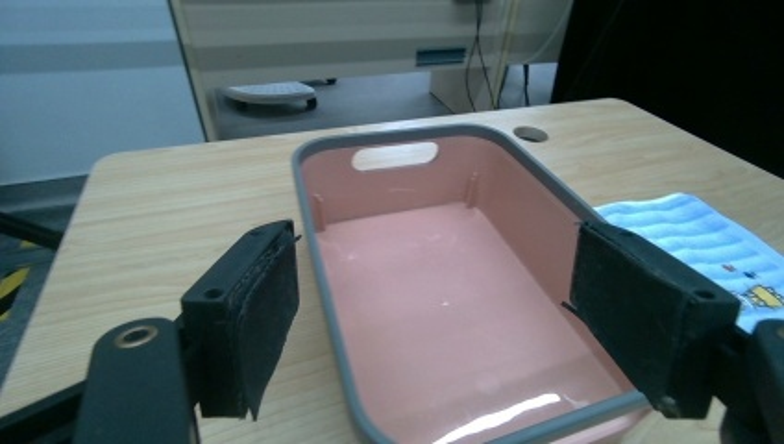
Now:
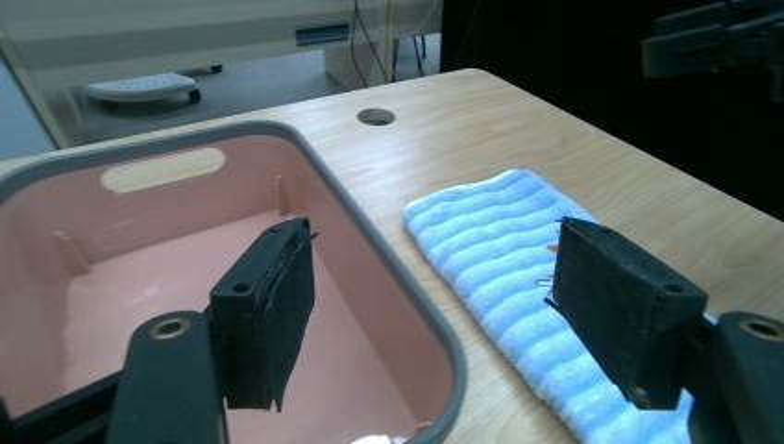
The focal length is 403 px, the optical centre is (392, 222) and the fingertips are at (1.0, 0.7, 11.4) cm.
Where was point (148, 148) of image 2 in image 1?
[389, 137]
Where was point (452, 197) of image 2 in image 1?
[622, 210]
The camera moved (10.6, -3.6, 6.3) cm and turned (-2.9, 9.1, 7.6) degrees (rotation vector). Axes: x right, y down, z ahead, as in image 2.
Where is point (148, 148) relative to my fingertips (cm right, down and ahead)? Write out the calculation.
In image 1: (389, 137)
Lens distortion: small
Corrected for the turn = (389, 137) rotated by (2.9, -9.1, -7.6) degrees = (311, 119)
Parallax in x = 311 - 148 = 163 px
Pixels from centre = 311 - 392 = -81 px
Depth = (focal length × move right - pixels from centre × move ahead) / parallax = (403 × 10.6 - (-81) × 6.3) / 163 = (4271.8 - (-510.3)) / 163 = 4782.1 / 163 = 29.3 cm
Right of the camera ≈ -17.9 cm
Down from the camera ≈ -5.4 cm
Offset = (right, down, depth) - fingertips = (-17.9, -5.4, 29.3) - (1.0, 0.7, 11.4) = (-18.9, -6.1, 17.9) cm
Between the fingers? no
